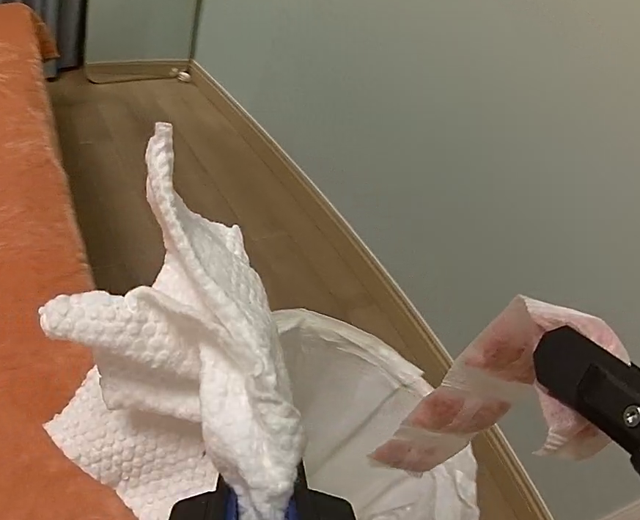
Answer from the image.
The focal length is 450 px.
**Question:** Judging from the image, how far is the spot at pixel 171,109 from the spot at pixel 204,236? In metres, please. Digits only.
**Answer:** 1.743

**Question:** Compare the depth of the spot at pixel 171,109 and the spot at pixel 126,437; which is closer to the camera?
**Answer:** spot at pixel 126,437

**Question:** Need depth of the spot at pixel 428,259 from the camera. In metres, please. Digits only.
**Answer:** 1.097

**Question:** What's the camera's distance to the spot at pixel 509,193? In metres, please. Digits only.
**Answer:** 0.888

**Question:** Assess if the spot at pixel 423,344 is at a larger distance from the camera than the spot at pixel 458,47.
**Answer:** Yes.

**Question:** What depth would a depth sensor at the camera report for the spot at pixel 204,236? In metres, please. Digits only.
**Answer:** 0.120

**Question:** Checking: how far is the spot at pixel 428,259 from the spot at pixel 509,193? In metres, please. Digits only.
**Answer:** 0.285

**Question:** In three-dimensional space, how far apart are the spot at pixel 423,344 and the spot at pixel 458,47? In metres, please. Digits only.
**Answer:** 0.723

